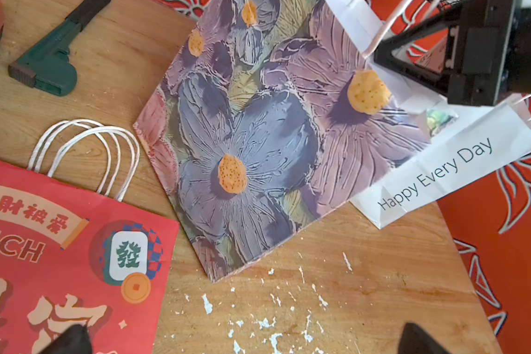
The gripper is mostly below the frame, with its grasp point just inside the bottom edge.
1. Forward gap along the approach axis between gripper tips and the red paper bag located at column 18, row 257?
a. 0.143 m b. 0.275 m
a. 0.143 m
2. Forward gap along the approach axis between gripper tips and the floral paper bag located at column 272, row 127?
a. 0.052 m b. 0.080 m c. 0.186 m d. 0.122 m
c. 0.186 m
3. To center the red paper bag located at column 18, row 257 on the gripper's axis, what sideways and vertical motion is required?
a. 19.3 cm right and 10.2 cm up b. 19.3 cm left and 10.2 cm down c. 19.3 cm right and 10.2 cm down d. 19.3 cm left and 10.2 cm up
b. 19.3 cm left and 10.2 cm down
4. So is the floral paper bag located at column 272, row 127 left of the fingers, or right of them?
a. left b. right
b. right
